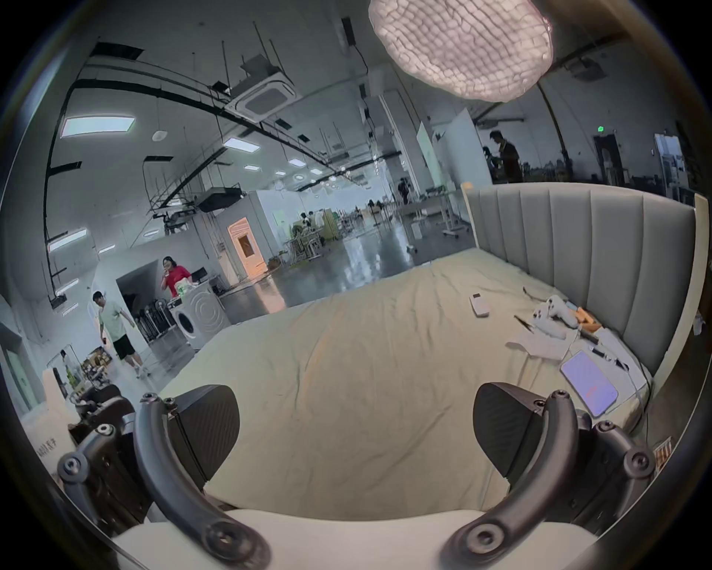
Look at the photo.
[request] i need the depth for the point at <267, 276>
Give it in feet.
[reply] Its depth is about 20.4 feet.
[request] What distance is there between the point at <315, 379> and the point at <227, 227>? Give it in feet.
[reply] It comes to 26.9 feet.
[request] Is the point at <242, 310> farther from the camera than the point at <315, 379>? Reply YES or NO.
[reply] YES.
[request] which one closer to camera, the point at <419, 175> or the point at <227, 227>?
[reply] Looks like the point at <419, 175>.
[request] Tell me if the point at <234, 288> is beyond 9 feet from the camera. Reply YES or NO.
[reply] YES.
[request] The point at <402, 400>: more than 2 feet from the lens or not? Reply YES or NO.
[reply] NO.
